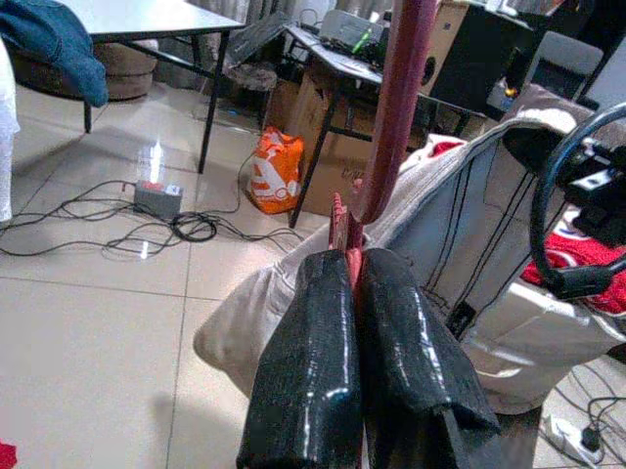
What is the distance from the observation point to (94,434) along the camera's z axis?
80.6 centimetres

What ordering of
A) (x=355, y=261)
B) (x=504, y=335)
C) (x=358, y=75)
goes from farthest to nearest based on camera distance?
(x=358, y=75) > (x=504, y=335) > (x=355, y=261)

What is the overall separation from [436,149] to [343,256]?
63.4 cm

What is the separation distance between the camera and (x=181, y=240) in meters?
1.378

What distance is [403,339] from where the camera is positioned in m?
0.063

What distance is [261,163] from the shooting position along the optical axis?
63.44 inches

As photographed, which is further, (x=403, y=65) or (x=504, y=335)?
(x=504, y=335)

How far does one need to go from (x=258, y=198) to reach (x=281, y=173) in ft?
0.505

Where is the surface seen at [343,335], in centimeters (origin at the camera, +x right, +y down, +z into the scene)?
(0.4, 1.7, 6.4)

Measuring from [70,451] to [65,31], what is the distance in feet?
2.520

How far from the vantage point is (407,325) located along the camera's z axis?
6.5 centimetres

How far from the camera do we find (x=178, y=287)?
1198 millimetres

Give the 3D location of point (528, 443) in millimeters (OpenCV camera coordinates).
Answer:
(365, 362, 676)

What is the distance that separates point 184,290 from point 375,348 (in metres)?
1.211

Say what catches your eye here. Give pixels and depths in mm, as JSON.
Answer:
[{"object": "red bar", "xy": [391, 117], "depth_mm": 69}]

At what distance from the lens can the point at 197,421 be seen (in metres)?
0.893

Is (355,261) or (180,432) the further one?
(180,432)

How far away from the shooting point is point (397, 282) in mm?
76
